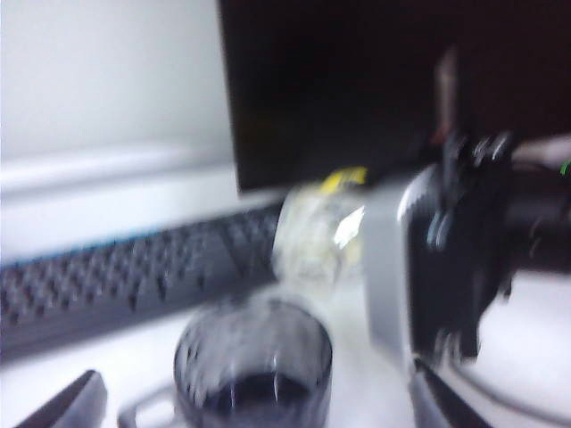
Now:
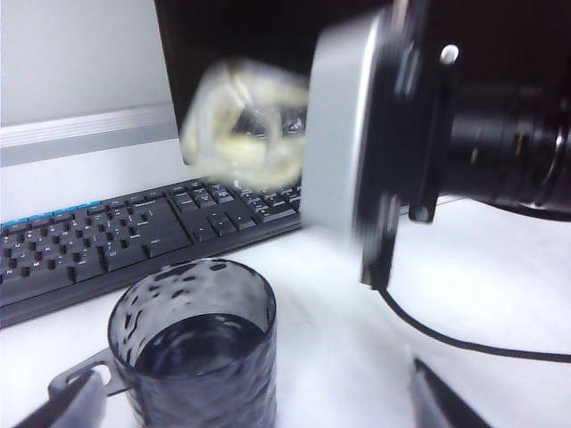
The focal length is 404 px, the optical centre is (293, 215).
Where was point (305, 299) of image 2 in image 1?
[352, 339]
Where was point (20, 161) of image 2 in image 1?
[89, 194]
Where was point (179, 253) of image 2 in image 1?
[230, 286]
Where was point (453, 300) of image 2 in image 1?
[507, 349]
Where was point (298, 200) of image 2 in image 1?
hidden
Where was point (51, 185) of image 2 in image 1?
[115, 216]
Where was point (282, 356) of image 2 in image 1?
[330, 398]
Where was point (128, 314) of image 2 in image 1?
[190, 351]
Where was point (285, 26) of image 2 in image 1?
[340, 73]
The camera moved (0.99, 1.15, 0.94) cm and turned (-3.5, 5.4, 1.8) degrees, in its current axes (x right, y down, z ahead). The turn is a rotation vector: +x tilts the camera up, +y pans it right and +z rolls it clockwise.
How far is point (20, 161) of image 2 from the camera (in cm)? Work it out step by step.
Same point in image 1: (89, 194)
Lens distortion: small
Corrected for the turn = (89, 194) rotated by (3.5, -5.4, -1.8) degrees = (37, 175)
Disparity in x = 37 - 20 = 17 px
Pixels from centre = 37 - 293 = -256 px
Depth = (focal length · move right - pixels from centre · move ahead) / disparity = (404 · 0.99 - (-256) · 0.94) / 17 = (399.96 - (-240.64)) / 17 = 640.6 / 17 = 37.7 cm
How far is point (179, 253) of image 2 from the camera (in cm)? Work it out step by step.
Same point in image 1: (230, 286)
Lens distortion: small
Corrected for the turn = (230, 286) rotated by (3.5, -5.4, -1.8) degrees = (193, 264)
Disparity in x = 193 - 179 = 14 px
Pixels from centre = 193 - 293 = -100 px
Depth = (focal length · move right - pixels from centre · move ahead) / disparity = (404 · 0.99 - (-100) · 0.94) / 14 = (399.96 - (-94)) / 14 = 493.96 / 14 = 35.3 cm
